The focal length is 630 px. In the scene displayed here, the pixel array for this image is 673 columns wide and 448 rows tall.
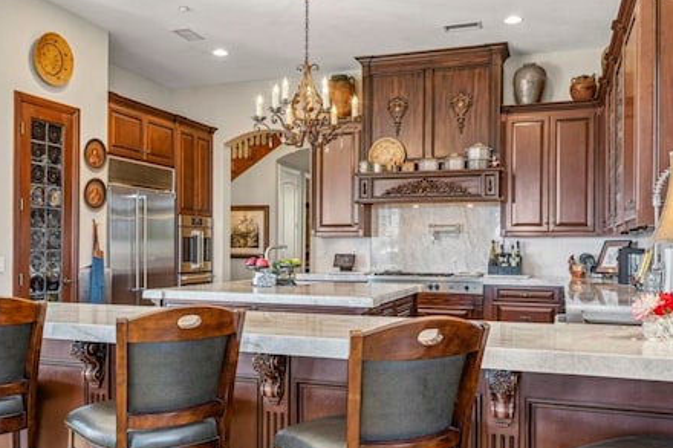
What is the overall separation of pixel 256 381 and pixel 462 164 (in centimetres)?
413

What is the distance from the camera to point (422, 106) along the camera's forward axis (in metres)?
6.18

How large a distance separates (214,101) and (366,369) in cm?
627

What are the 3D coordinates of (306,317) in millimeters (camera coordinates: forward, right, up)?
(2623, -126, -392)

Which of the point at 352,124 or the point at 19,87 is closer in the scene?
the point at 19,87

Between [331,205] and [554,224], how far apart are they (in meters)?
2.17

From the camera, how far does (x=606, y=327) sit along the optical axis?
7.54ft

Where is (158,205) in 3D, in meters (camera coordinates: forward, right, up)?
(6.29, -1.80, 0.18)

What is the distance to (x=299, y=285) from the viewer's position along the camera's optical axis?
487cm

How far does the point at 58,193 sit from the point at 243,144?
3.07 meters

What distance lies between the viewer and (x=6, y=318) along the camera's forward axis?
210cm

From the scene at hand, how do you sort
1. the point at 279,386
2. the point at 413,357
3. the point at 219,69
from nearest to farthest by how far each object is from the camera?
the point at 413,357, the point at 279,386, the point at 219,69

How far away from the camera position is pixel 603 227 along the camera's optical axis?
5638 millimetres

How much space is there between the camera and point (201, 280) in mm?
7006

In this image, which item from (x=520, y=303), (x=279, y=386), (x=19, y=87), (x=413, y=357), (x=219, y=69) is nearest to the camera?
(x=413, y=357)

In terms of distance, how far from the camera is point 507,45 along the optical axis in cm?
591

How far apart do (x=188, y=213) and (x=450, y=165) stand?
9.41 ft

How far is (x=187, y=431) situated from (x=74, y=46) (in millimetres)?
4224

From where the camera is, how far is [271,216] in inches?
381

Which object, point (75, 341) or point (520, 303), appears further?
point (520, 303)

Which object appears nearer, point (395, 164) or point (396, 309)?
point (396, 309)

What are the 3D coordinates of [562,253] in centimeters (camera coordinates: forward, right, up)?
(611, 216, -28)

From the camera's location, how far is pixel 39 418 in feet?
8.47
